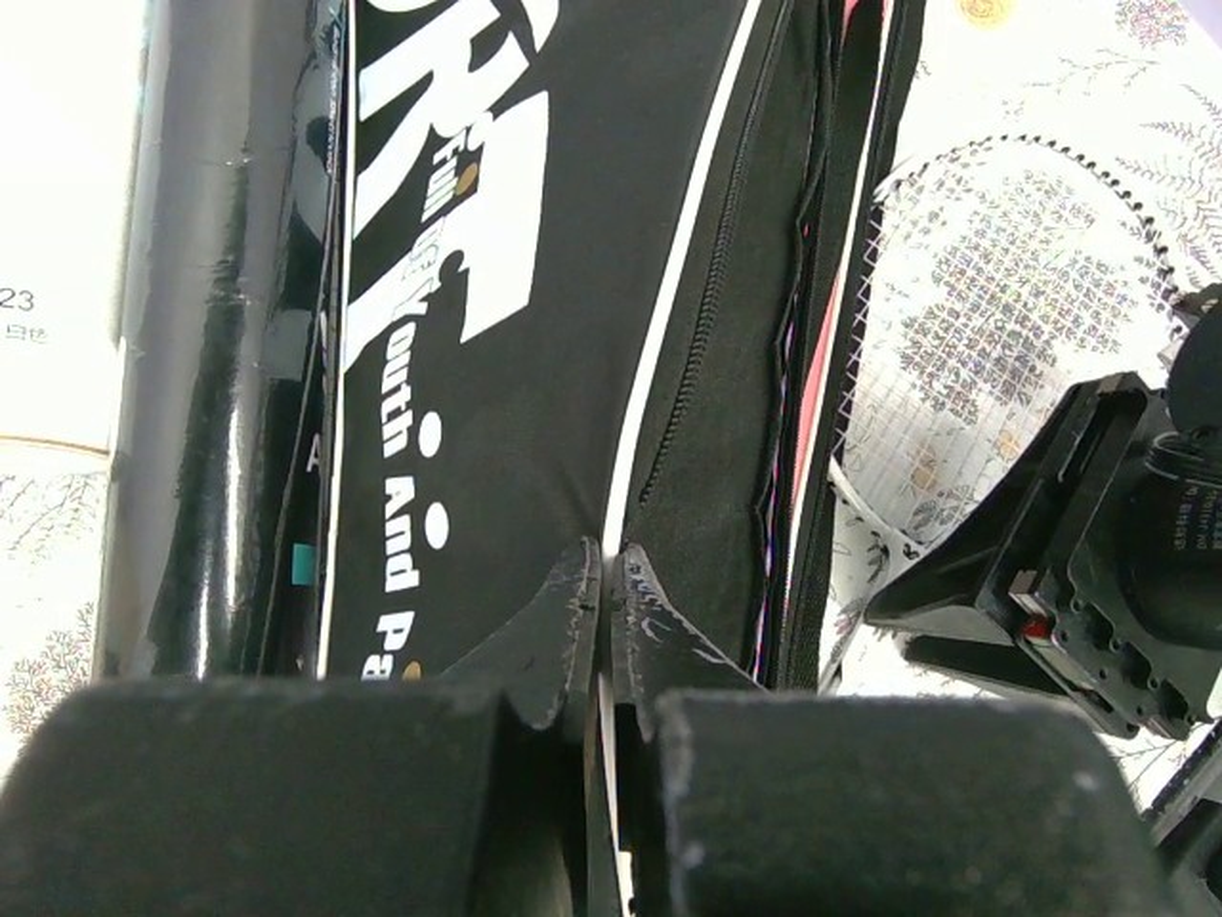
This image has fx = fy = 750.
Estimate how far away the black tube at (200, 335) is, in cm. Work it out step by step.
True span ≈ 5.7 cm
Edge pixels: (125, 328), (308, 346)
Span in pixels = sqrt((308 - 125)^2 + (346 - 328)^2) = 184 px
Depth = focal length * true span / span in pixels = 750 * 5.7 / 184 = 23.2 cm
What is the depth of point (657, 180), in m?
0.167
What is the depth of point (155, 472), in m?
0.229
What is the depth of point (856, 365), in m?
0.343
